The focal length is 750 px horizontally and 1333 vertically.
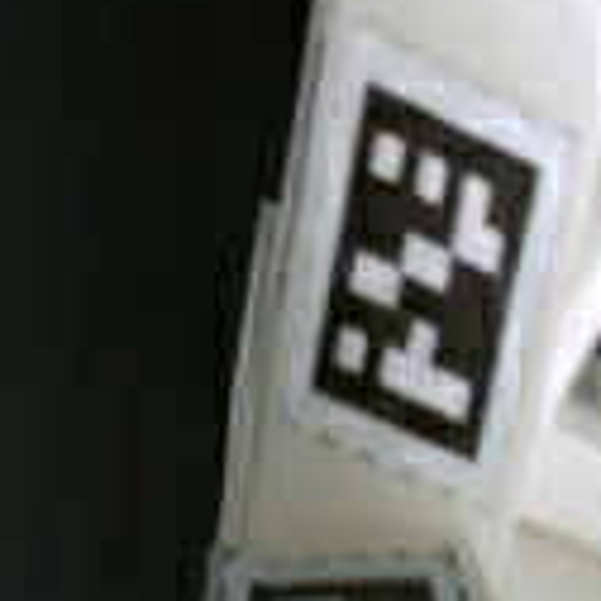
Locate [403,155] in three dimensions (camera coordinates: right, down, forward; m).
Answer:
(0.011, -0.009, 0.079)

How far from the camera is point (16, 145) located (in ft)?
0.583

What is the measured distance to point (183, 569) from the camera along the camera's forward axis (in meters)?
0.196

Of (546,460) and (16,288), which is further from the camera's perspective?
(16,288)

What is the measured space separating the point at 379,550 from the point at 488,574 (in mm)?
13

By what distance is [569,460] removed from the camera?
9.3cm

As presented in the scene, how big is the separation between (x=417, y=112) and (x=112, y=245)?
0.389 feet

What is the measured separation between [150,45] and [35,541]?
7.8 cm

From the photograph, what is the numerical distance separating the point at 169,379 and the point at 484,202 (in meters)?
0.121

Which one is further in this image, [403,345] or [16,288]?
[16,288]

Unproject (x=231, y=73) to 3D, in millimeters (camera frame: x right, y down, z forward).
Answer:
(-16, -30, 179)

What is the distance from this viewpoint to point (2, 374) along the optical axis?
186mm

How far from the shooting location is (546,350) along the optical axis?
8.3 centimetres

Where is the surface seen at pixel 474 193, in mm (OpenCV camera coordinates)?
(18, -6, 80)

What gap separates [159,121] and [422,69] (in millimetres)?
111

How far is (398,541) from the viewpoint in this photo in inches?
3.36

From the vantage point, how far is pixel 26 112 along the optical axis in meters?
0.177

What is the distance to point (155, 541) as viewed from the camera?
0.194 m

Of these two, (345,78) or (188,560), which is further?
(188,560)

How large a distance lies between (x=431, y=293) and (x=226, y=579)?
0.091ft

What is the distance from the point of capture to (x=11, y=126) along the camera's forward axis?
177 millimetres
